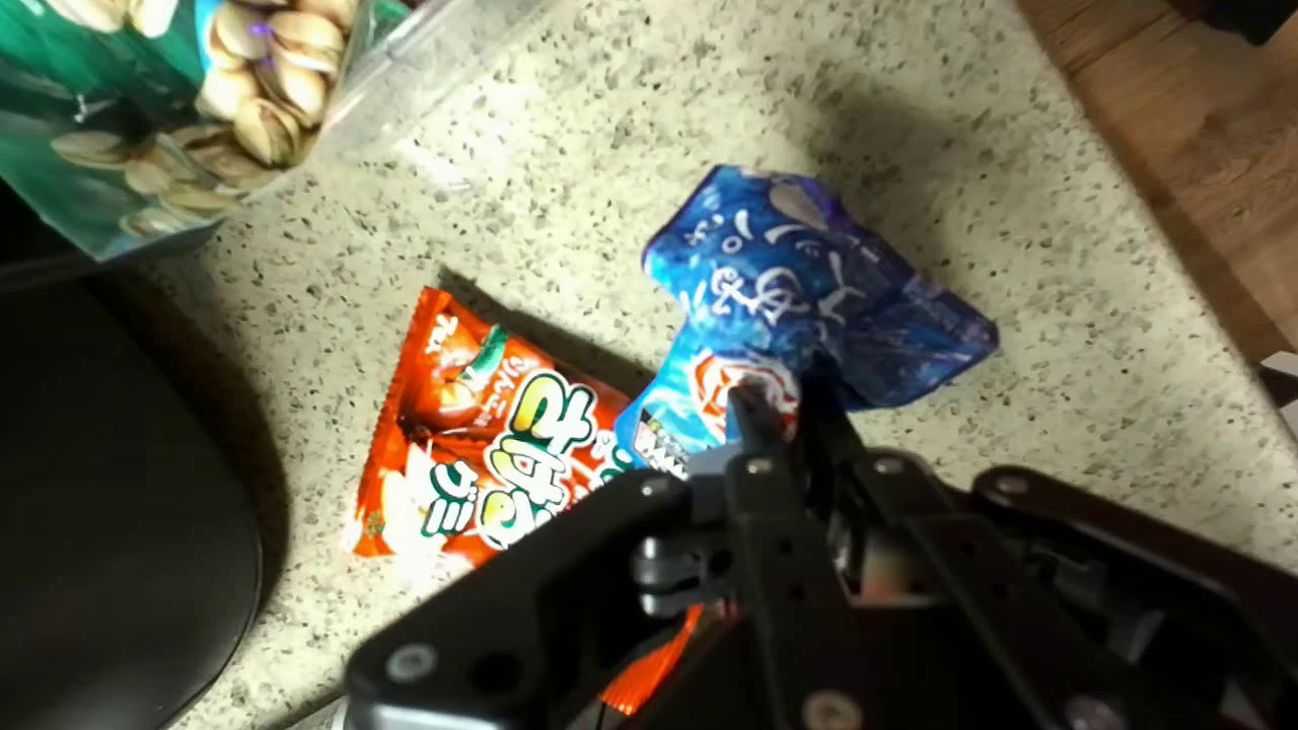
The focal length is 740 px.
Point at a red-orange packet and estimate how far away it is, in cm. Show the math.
Position in the image: (471, 406)
Edges: (464, 560), (535, 348)
Apparent size = √((535 − 464)² + (560 − 348)²) = 224 px
Actual size ≈ 8.5 cm
Depth = focal length × actual size / apparent size = 740 × 8.5 / 224 = 28.1 cm
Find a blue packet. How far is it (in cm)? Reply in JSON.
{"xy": [756, 274], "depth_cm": 16.3}
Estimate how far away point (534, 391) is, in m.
0.260
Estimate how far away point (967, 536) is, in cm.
10.1
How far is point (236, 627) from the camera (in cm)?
29.8
